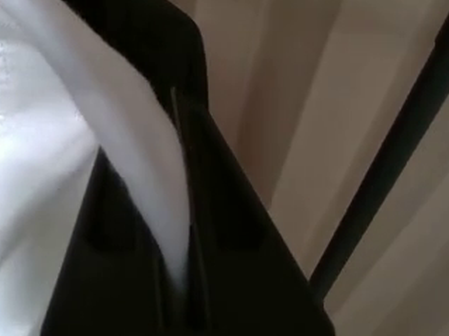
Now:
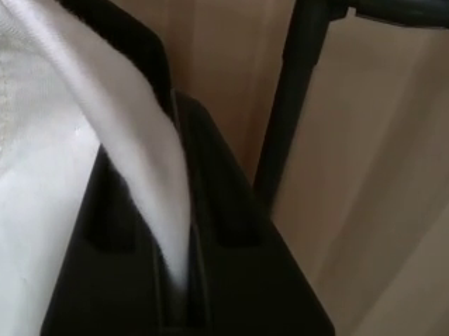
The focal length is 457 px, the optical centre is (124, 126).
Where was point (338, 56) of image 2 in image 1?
[353, 25]
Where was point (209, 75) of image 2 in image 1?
[209, 50]
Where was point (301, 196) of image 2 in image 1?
[302, 164]
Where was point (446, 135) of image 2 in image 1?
out of view
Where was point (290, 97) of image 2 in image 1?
[436, 88]
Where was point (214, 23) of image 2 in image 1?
out of view
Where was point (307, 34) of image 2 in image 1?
out of view
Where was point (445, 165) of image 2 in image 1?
out of view
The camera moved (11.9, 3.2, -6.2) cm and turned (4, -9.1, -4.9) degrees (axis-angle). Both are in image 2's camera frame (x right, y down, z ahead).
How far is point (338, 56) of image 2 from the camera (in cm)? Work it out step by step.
Same point in image 1: (353, 25)
Lens distortion: small
Without the rotation = (353, 25) rotated by (-4, 9.1, 4.9) degrees = (456, 74)
Parallax in x = 456 − 338 = 118 px
Pixels from centre = 456 − 124 = 332 px
Depth = (focal length × move right − pixels from centre × move ahead) ÷ parallax = (457 × 11.9 − 332 × (-6.2)) ÷ 118 = (5438.3 − (-2058.4)) ÷ 118 = 7496.7 ÷ 118 = 63.5 cm
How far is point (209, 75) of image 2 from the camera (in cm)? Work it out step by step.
Same point in image 1: (209, 50)
Lens distortion: small
Without the rotation = (209, 50) rotated by (-4, 9.1, 4.9) degrees = (291, 91)
Parallax in x = 291 − 209 = 82 px
Pixels from centre = 291 − 124 = 167 px
Depth = (focal length × move right − pixels from centre × move ahead) ÷ parallax = (457 × 11.9 − 167 × (-6.2)) ÷ 82 = (5438.3 − (-1035.4)) ÷ 82 = 6473.7 ÷ 82 = 78.9 cm
